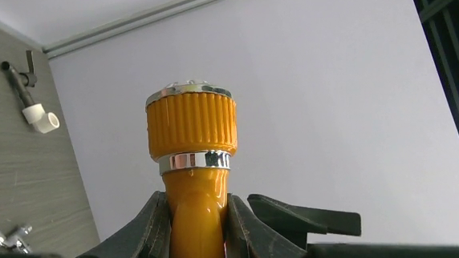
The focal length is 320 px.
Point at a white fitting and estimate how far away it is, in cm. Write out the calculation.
Position in the image: (45, 122)
Edge pixels: (28, 106), (53, 129)
Size in pixels = √((53 − 28)² + (129 − 106)²) = 34 px
Actual size ≈ 6.3 cm
Depth = focal length × actual size ÷ size in pixels = 320 × 6.3 ÷ 34 = 59.3 cm
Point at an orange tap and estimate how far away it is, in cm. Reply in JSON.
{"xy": [191, 114], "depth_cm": 12.3}
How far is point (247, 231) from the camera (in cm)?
9.5
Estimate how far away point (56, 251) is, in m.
0.60
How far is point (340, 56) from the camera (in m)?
0.79
